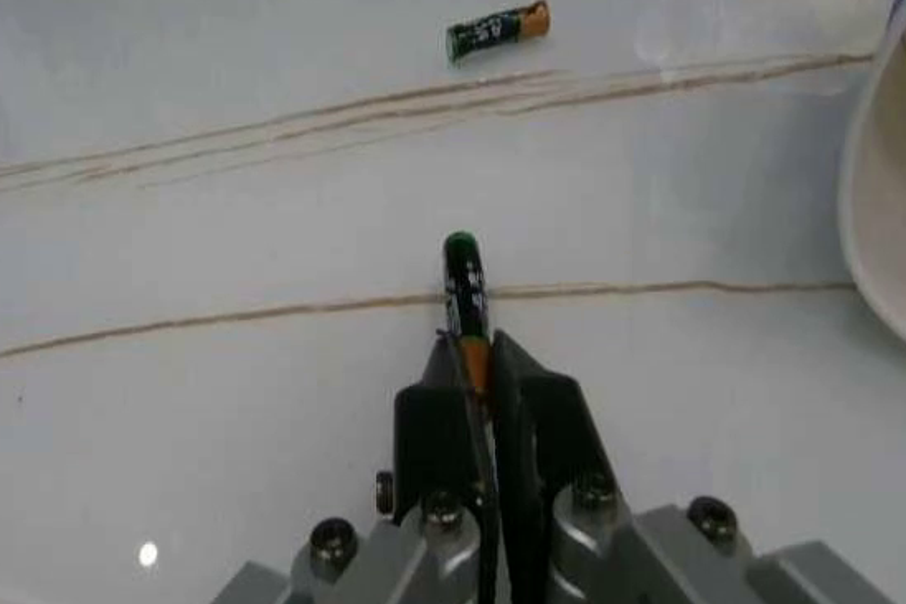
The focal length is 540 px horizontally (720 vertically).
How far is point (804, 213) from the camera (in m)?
0.158
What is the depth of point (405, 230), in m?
0.169
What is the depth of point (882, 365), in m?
0.129
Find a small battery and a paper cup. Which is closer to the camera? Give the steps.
Small battery: at (512, 25), depth ≈ 21.6 cm
Paper cup: at (893, 198), depth ≈ 14.3 cm
Comparison: 14.3 < 21.6
Closer: paper cup
